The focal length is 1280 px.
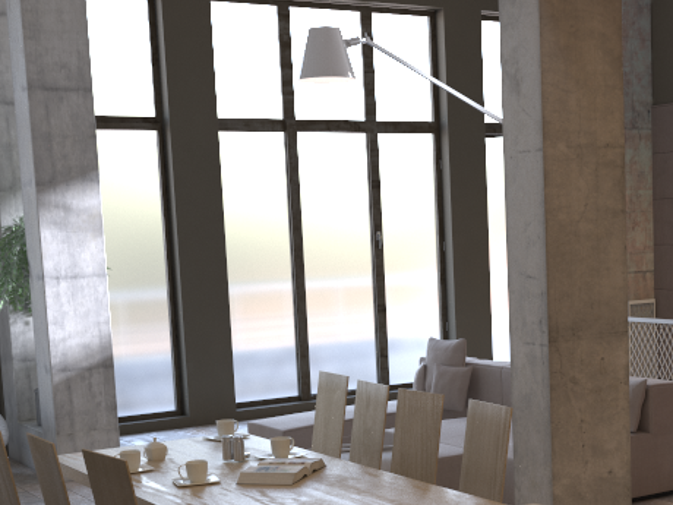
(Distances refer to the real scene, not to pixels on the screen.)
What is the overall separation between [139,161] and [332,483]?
818 cm

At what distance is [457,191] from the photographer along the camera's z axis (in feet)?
47.6

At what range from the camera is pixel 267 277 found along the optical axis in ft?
44.7

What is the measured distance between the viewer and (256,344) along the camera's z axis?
1357 centimetres

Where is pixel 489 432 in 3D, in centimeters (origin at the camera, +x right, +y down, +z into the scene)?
(62, 73, 518)

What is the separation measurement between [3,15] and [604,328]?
22.3 feet

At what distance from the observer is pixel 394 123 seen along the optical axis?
1433cm

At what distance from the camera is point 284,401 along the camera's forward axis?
13.7 meters

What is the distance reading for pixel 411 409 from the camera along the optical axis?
5744 millimetres

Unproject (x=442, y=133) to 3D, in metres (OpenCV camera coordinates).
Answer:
(1.20, -1.31, 14.56)

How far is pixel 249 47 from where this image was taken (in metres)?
13.6

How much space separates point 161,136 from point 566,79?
23.8 ft

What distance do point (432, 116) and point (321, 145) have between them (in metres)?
1.45

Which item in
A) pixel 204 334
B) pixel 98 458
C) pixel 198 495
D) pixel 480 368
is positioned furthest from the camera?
pixel 204 334

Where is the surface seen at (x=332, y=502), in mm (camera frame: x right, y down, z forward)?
(-17, 958, 4884)

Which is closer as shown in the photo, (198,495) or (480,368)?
(198,495)

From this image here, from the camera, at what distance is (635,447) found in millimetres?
8371

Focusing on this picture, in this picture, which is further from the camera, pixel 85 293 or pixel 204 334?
pixel 204 334

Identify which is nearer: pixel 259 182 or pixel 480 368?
pixel 480 368

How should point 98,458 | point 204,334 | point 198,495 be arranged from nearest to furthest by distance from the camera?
point 98,458
point 198,495
point 204,334

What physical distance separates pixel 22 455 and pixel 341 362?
391cm

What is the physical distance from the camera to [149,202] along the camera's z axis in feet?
42.8

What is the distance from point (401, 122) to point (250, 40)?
1.90m
